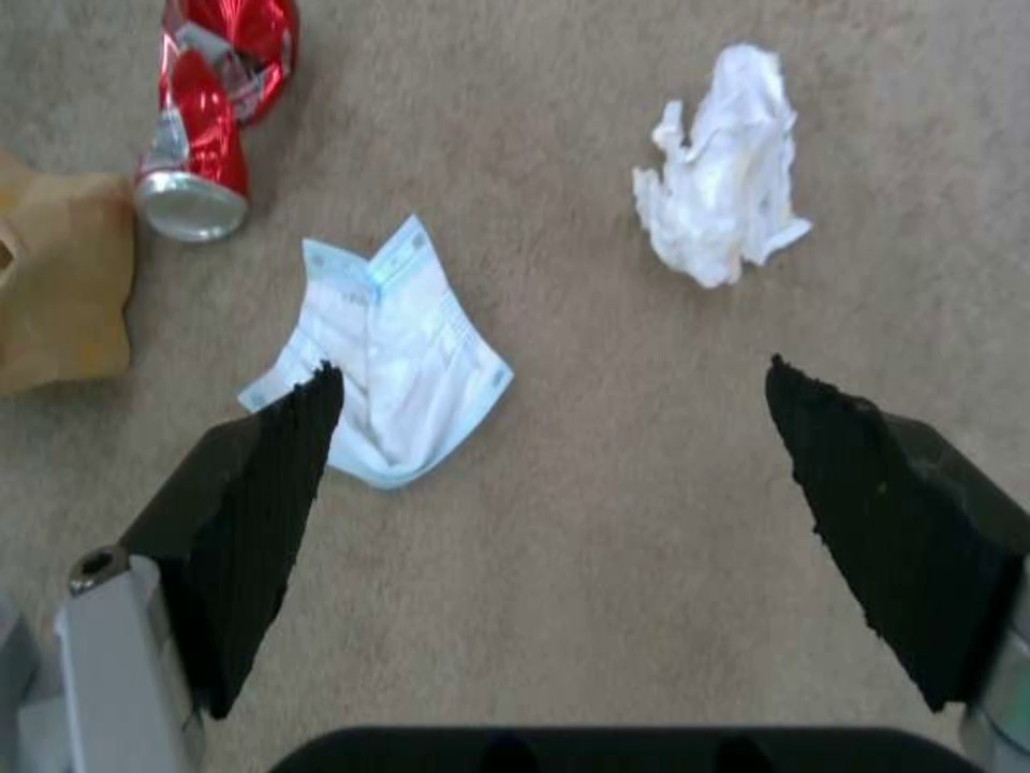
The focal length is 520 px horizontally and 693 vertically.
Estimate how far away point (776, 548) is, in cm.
26.5
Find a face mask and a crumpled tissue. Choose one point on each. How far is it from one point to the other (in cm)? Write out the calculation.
Face mask: at (386, 353), depth ≈ 27.2 cm
Crumpled tissue: at (723, 166), depth ≈ 27.5 cm
Gap in the image plane ≈ 19.1 cm
Depth gap = 27.5 - 27.2 = 0.3 cm
Distance = sqrt(gap in the image plane^2 + depth gap^2) = sqrt(19.1^2 + 0.3^2) = 19.1 cm
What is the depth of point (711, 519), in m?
0.27
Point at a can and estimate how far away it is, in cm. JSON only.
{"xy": [216, 118], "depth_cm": 27.0}
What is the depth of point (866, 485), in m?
0.09
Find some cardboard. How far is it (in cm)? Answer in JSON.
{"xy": [60, 280], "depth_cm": 25.7}
